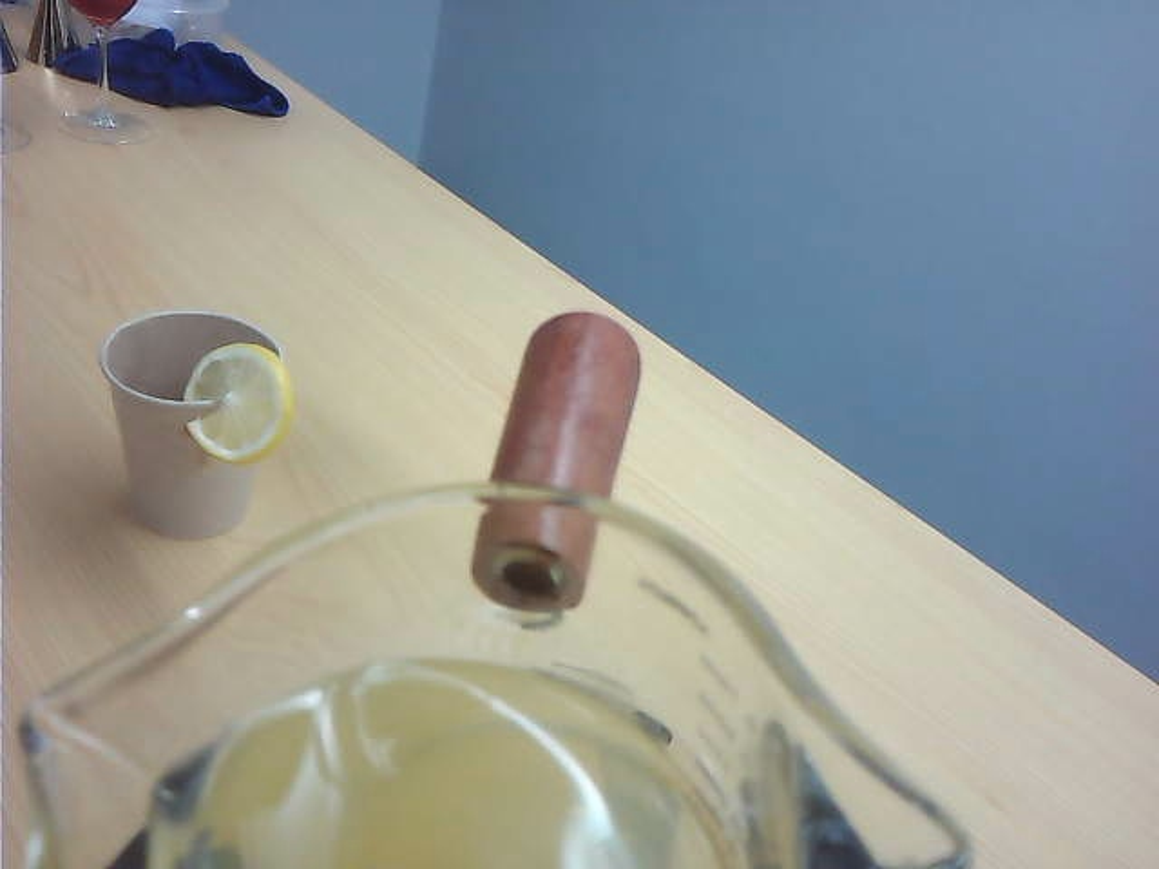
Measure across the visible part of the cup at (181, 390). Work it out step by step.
Actual size ~ 10.8 cm
Edge pixels: (154, 530), (198, 311)
Size in the image = sqrt((198 - 154)**2 + (530 - 311)**2) = 223 px
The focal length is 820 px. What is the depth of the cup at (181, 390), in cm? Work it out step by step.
Depth = focal length * actual size / size in the image = 820 * 10.8 / 223 = 39.7 cm
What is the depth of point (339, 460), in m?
0.486
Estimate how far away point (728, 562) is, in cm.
51.2
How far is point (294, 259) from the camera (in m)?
0.653
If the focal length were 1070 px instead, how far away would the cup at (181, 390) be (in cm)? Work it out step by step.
Depth = focal length * actual size / size in the image = 1070 * 10.8 / 223 = 51.8 cm
